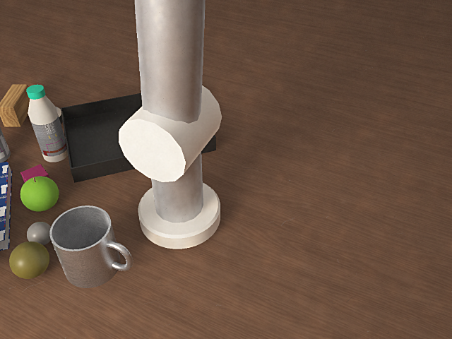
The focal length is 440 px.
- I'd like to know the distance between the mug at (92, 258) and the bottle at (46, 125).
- That's roughly 0.324 meters.
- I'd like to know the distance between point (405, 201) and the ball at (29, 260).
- That's roughly 0.647 meters.
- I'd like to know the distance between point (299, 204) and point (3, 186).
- That's roughly 0.540 meters.
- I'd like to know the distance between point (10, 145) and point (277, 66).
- That's roughly 0.684 meters.
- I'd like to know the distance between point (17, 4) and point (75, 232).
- That's roughly 1.119 meters.
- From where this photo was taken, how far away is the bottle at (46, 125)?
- Roughly 0.833 meters.
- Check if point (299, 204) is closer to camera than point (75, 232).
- Nope
